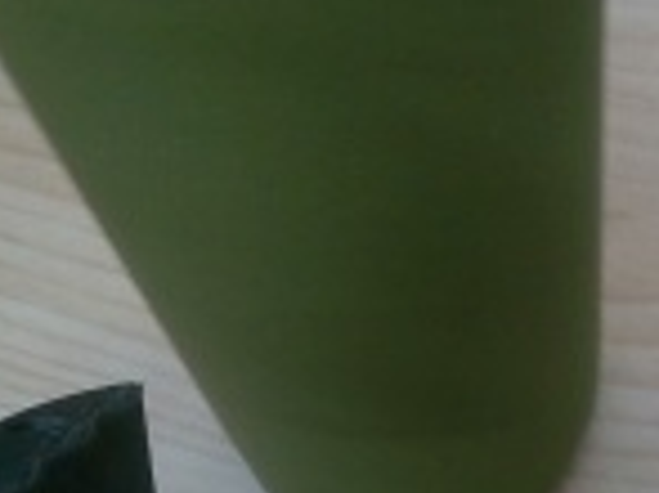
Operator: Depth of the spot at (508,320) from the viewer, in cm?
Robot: 13.2 cm
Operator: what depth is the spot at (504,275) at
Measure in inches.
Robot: 4.9 in
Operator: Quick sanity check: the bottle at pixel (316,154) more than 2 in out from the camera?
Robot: yes
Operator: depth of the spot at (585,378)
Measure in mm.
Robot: 165 mm
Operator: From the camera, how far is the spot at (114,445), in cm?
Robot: 8.3 cm
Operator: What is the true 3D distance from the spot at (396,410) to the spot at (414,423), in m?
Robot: 0.005 m
